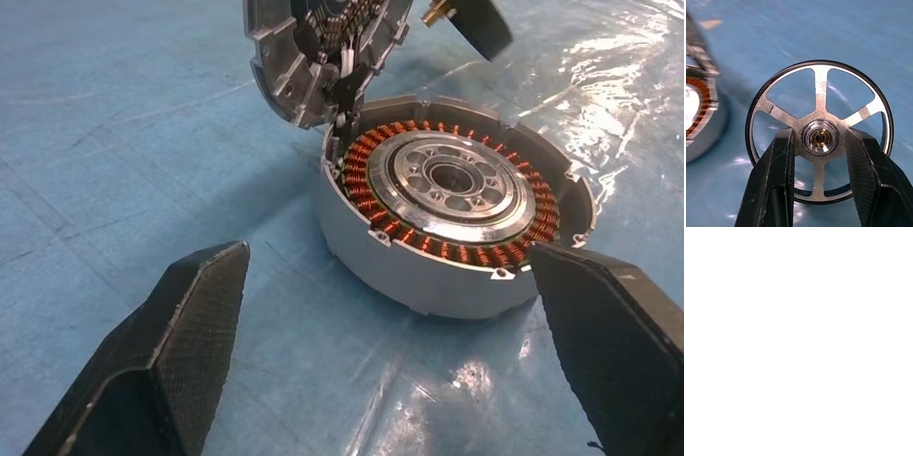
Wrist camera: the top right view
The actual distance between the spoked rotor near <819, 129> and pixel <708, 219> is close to 11.0 centimetres.
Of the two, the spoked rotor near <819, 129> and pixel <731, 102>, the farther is pixel <731, 102>.
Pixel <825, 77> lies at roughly 9.9 centimetres from the camera.
